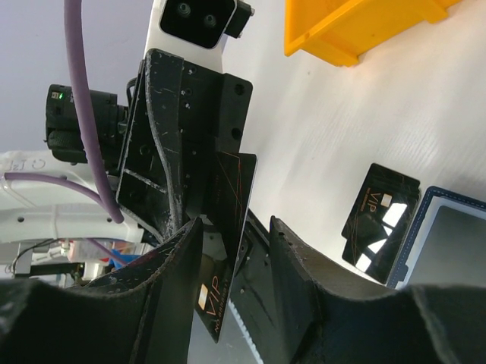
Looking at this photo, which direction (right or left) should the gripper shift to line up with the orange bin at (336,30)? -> right
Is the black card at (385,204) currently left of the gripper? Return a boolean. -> false
